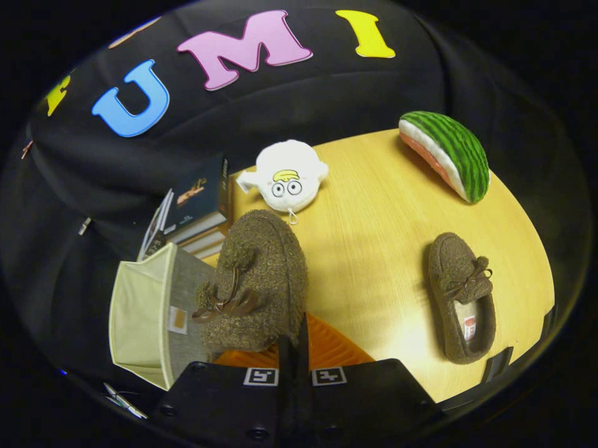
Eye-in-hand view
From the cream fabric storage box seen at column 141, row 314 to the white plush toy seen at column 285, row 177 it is 0.467 meters.
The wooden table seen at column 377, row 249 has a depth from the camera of 0.345 meters.
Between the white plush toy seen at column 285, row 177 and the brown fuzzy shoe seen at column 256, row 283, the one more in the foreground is the brown fuzzy shoe.
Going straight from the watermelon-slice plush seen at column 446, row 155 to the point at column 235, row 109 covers 0.618 meters.
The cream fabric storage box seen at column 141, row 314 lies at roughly 0.299 meters from the camera.
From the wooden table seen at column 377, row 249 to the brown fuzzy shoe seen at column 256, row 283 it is 0.278 meters.
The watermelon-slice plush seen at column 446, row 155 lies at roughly 0.291 meters from the camera.
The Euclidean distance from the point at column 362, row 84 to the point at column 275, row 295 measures 0.770 meters.
